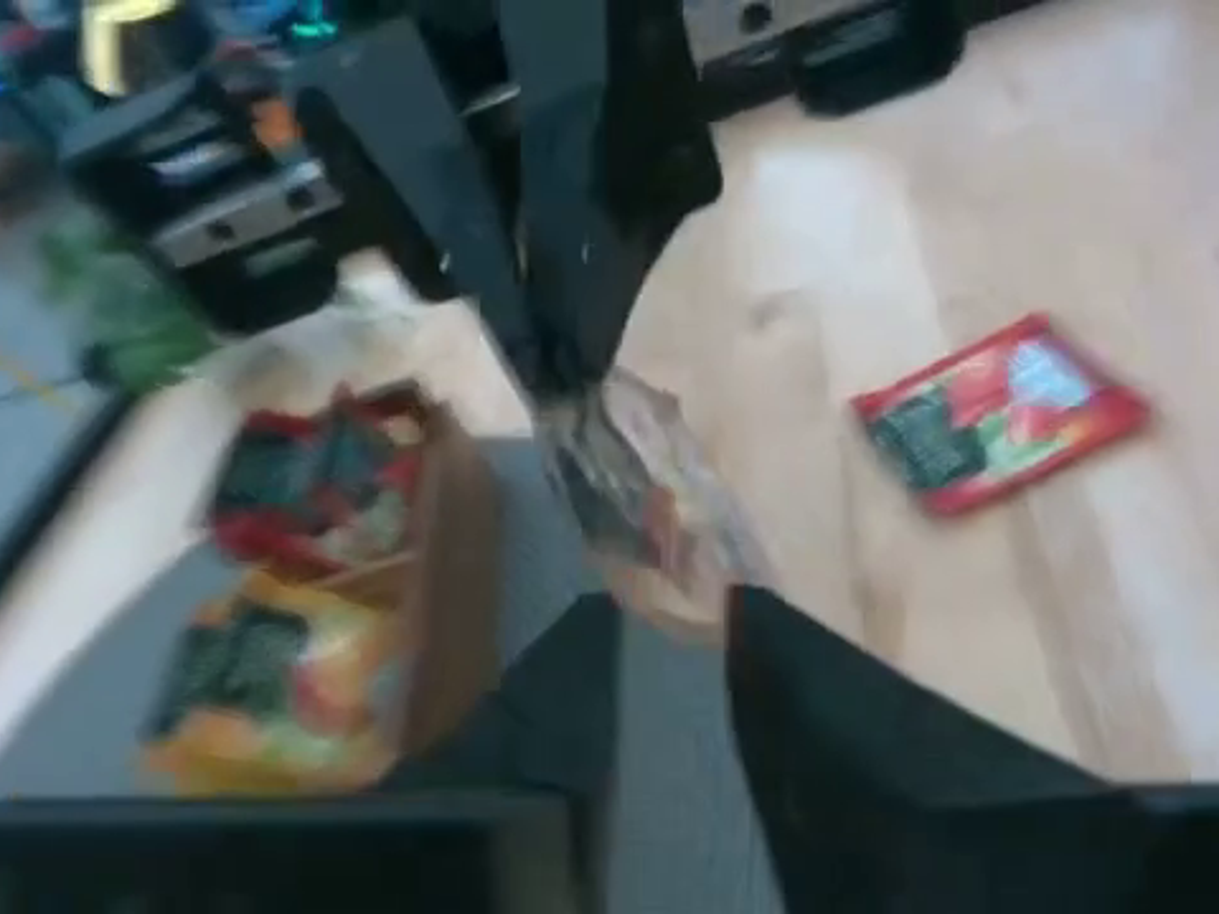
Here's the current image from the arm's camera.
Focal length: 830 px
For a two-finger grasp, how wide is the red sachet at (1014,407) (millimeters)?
73 mm
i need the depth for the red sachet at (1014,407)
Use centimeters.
27.4 cm
